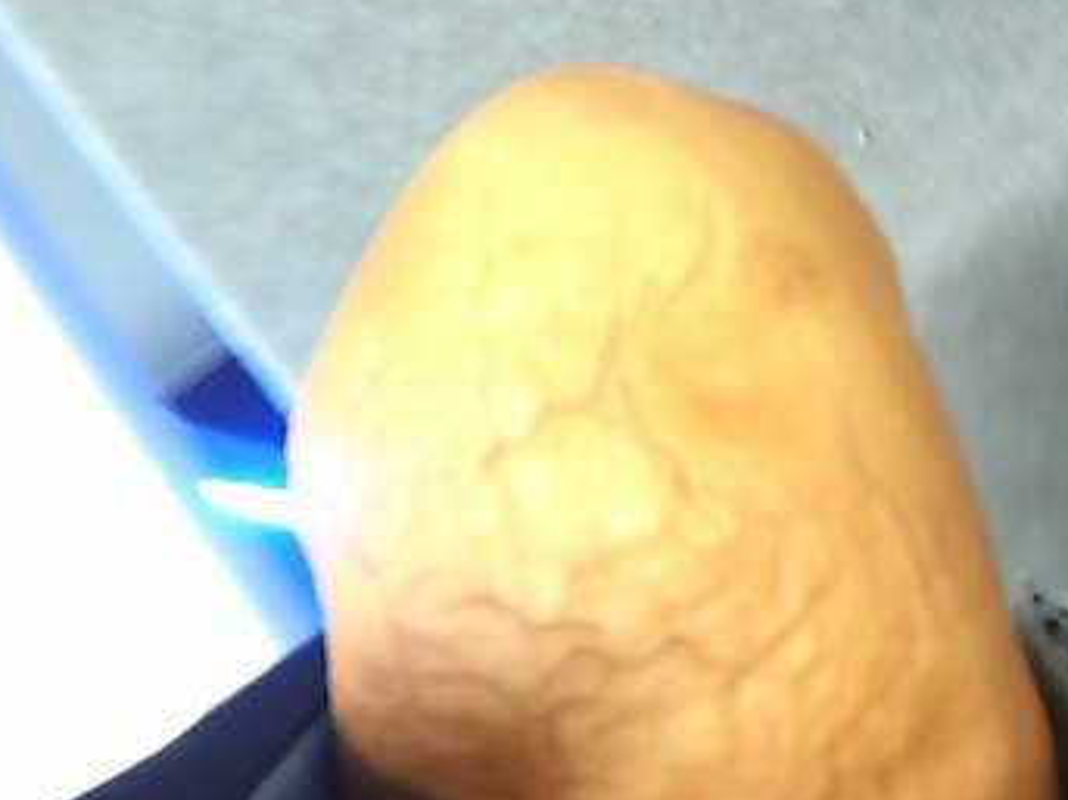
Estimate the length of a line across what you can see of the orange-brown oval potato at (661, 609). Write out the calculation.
Physical span ~ 4.8 cm
Edge pixels: (334, 710), (980, 512)
Span in pixels = sqrt((980 - 334)**2 + (710 - 512)**2) = 676 px
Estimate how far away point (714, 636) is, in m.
0.087
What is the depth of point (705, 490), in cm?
9.0
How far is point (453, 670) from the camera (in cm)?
9.0
